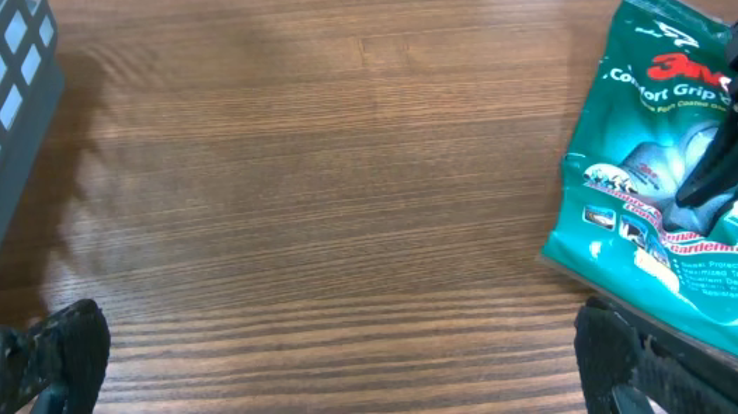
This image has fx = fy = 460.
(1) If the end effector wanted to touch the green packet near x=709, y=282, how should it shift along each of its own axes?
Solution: right by 18.9 cm, down by 8.5 cm, forward by 11.1 cm
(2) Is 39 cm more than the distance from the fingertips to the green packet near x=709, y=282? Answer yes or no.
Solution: yes
